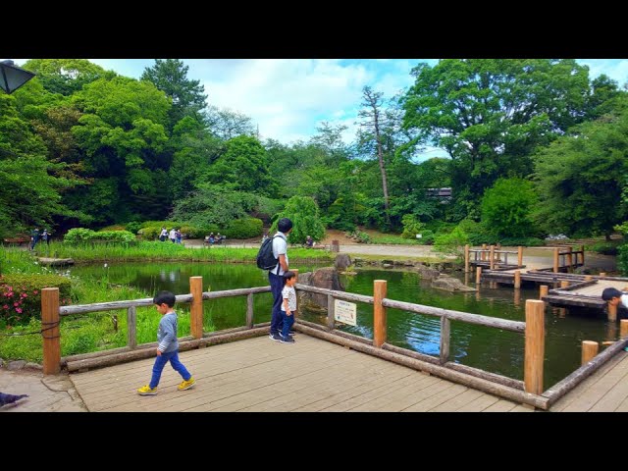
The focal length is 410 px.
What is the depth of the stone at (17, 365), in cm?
445.3
